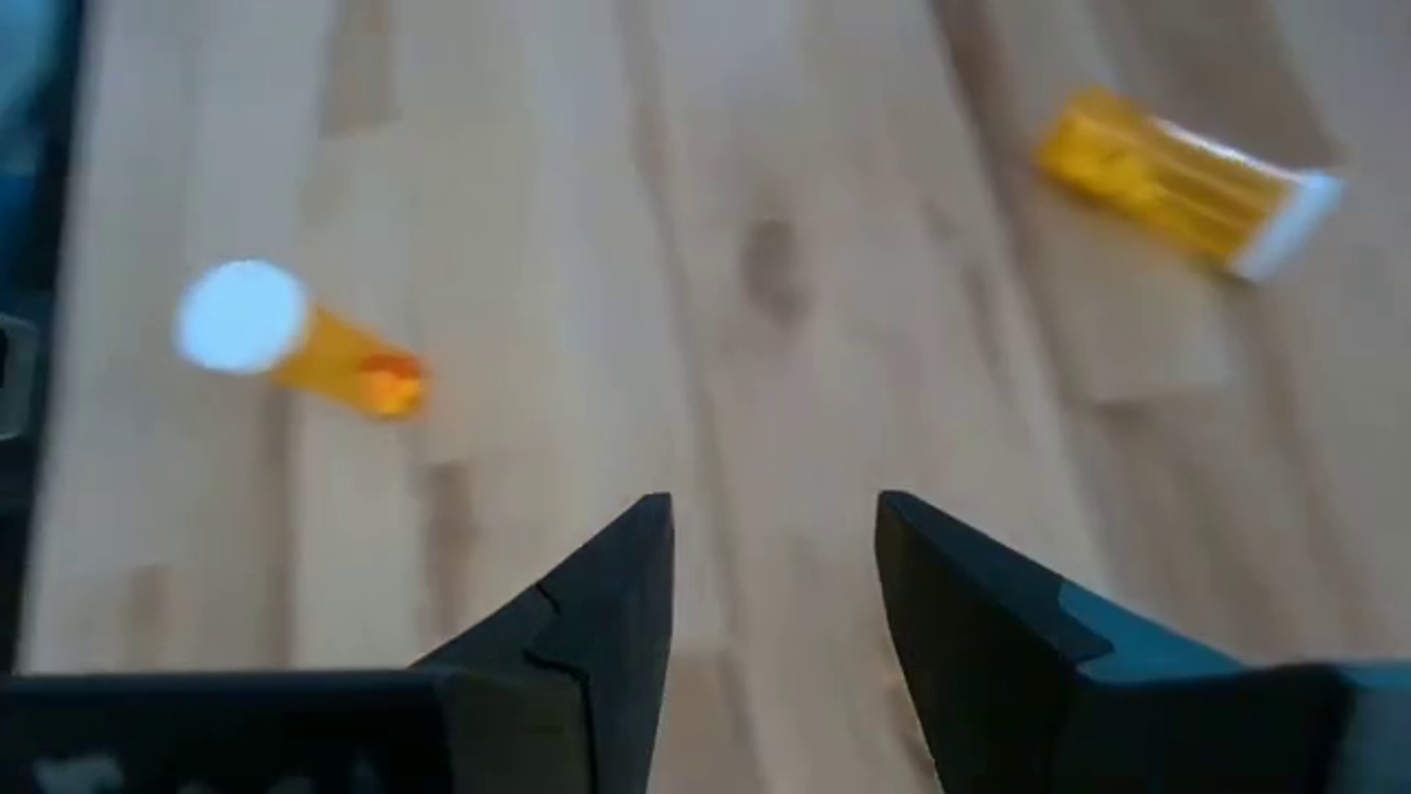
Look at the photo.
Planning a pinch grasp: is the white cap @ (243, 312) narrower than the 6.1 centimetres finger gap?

Yep

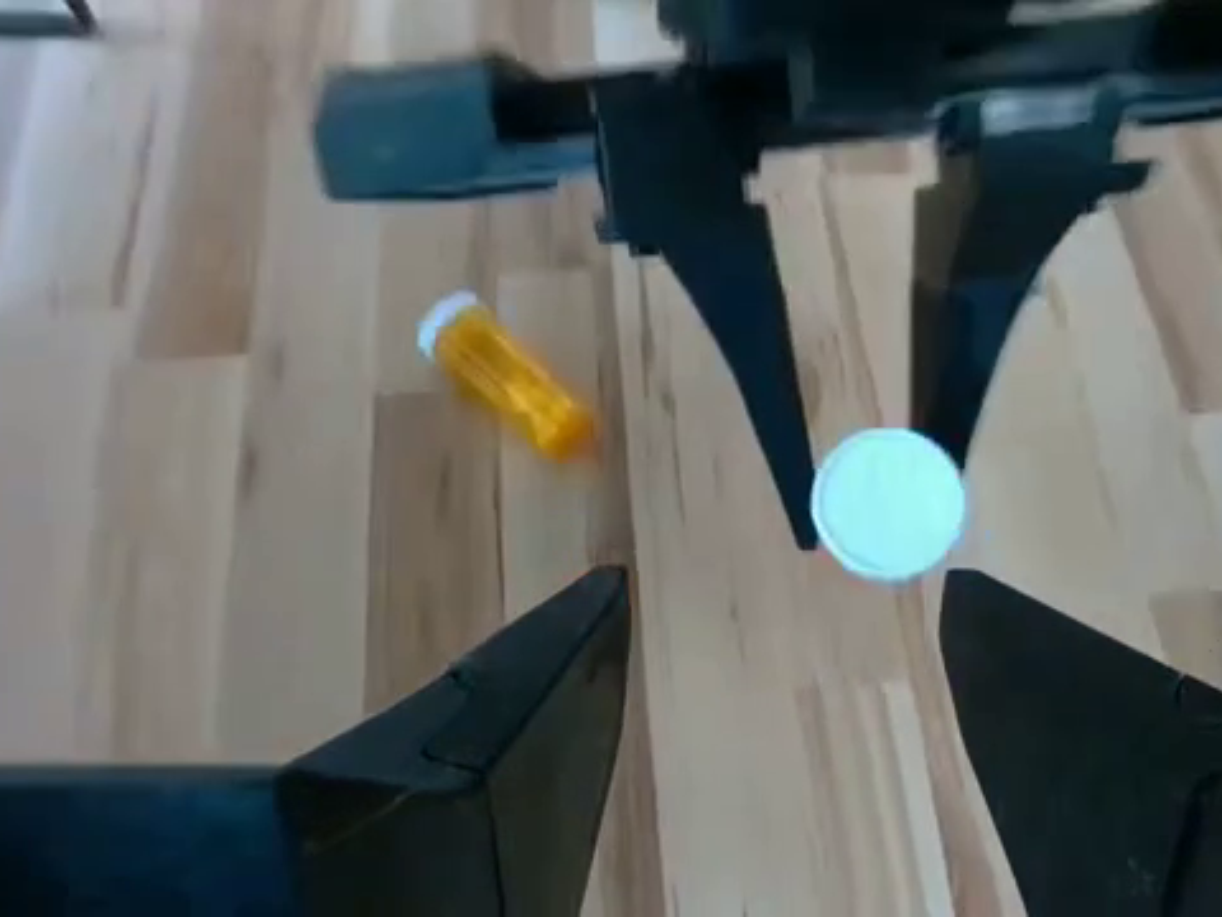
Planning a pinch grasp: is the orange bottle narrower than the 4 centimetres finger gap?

Yep

